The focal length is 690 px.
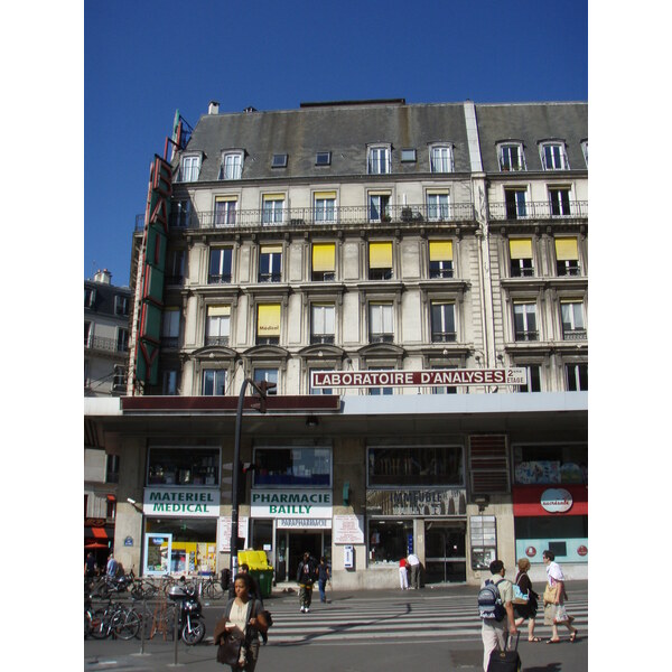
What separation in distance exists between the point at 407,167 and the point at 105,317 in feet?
63.1

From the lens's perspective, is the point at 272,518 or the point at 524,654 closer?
the point at 524,654

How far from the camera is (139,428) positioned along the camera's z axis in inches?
1001

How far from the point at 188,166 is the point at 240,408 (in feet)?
60.4

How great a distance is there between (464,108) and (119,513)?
77.2ft

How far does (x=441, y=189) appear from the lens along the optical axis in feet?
97.1

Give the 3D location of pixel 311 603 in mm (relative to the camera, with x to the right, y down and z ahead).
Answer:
(-663, 7353, 19047)

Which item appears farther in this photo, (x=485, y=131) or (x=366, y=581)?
(x=485, y=131)

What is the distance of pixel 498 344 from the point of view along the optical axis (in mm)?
26750

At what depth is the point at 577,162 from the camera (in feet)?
99.0

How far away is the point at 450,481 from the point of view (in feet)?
80.0

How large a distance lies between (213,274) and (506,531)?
1523cm

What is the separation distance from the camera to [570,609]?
46.6 ft

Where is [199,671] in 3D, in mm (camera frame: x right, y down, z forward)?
(-1735, 4276, 8820)

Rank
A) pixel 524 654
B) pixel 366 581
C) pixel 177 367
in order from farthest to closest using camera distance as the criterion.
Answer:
pixel 177 367, pixel 366 581, pixel 524 654

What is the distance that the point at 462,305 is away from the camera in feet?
89.9

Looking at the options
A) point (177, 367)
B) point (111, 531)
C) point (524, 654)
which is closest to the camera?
point (524, 654)

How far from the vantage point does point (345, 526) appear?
2417 centimetres

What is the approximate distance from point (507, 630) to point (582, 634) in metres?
3.88

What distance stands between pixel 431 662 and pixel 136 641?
5.29 m

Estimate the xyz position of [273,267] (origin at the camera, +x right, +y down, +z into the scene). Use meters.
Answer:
(-2.57, -2.85, 28.59)

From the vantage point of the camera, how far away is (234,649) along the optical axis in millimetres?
6512

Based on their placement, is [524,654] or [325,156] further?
[325,156]
